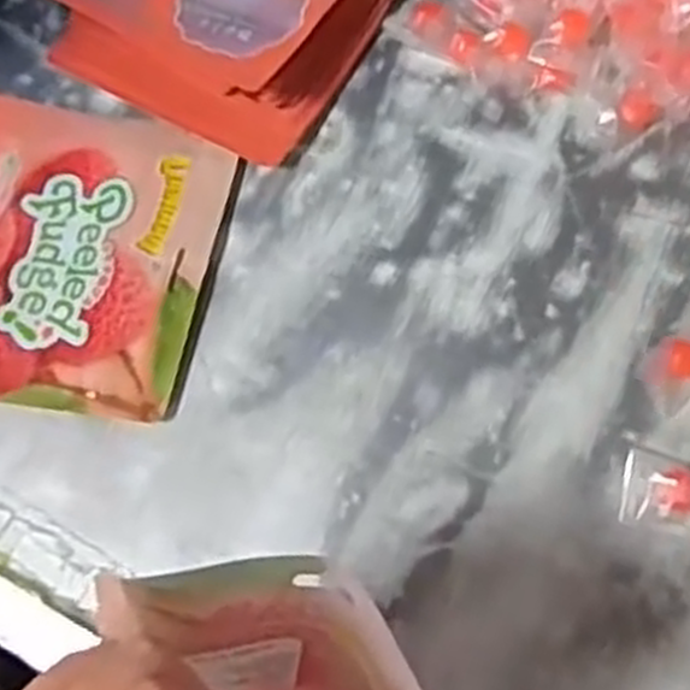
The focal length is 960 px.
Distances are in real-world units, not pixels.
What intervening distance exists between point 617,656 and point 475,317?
177mm

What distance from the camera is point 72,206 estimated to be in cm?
55.3

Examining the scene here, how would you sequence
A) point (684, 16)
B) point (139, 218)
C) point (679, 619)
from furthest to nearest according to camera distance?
1. point (139, 218)
2. point (684, 16)
3. point (679, 619)

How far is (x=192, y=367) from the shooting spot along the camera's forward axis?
516 mm

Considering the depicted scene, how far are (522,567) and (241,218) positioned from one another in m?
0.24

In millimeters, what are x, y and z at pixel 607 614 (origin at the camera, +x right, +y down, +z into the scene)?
(122, 124, 438)

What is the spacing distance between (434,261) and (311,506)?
0.14 metres

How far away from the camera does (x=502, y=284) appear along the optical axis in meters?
0.49

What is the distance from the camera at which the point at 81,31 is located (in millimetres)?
580

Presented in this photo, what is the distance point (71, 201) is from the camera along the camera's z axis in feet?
1.82

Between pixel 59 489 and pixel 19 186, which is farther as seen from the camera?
pixel 19 186

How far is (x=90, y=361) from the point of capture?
0.52m

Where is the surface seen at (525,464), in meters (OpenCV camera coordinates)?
(0.089, 0.058, 0.466)

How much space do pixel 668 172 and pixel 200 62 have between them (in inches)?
10.09

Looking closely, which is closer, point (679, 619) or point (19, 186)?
point (679, 619)

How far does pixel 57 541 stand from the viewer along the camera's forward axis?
0.50 metres

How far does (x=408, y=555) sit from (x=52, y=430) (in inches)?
7.42

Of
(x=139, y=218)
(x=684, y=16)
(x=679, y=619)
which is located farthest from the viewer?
(x=139, y=218)

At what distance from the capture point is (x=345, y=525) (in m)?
0.47

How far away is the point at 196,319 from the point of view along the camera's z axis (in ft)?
1.71

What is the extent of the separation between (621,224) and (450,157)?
10.2 cm

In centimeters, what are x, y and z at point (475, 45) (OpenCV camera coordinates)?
(7.2, -16.7, 52.1)
